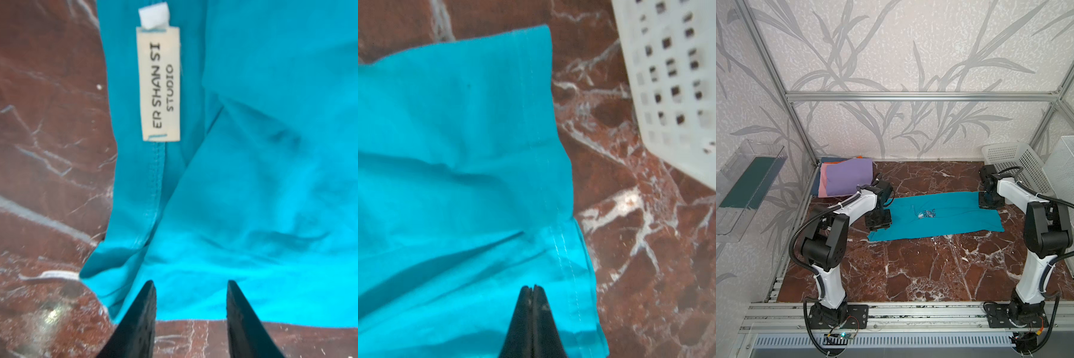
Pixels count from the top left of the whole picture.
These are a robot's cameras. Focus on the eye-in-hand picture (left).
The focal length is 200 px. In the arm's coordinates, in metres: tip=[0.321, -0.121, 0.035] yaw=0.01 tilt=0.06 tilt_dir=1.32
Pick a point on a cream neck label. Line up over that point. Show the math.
Cream neck label: at (161, 84)
Spot straight below the gripper: (187, 258)
Gap right in the image ≈ -0.010 m
Gap up in the image ≈ 0.084 m
Image right, in the arm's axes = (cos(yaw), sin(yaw)) = (cos(0.01), sin(0.01)) = (1.000, 0.010)
Image up, in the arm's axes = (-sin(yaw), cos(yaw)) = (-0.010, 1.000)
Move = gap right × image right + gap up × image up = -0.010 × (1.000, 0.010) + 0.084 × (-0.010, 1.000) = (-0.011, 0.084) m
Goal = tip + move = (0.321, -0.121) + (-0.011, 0.084) = (0.310, -0.037) m
Length of the move = √((-0.011)² + 0.084²) = 0.085 m
Lined up already (within 0.02 m)? 0.085 ≥ 0.02, so no
